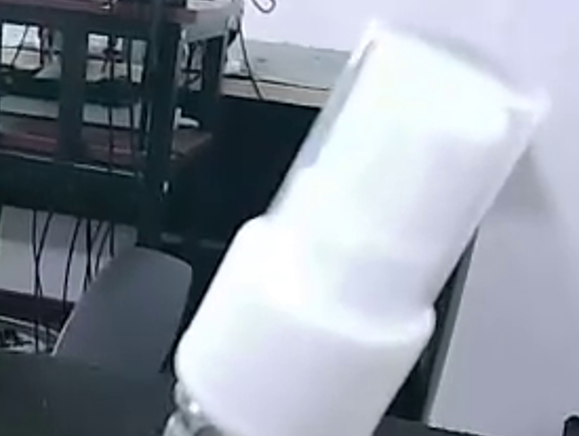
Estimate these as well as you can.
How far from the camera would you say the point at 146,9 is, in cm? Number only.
130
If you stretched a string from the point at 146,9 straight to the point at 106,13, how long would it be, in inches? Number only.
2
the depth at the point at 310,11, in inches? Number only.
78
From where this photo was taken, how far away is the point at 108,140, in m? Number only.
1.49
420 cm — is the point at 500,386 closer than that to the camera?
yes
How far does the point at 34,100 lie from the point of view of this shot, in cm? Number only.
154
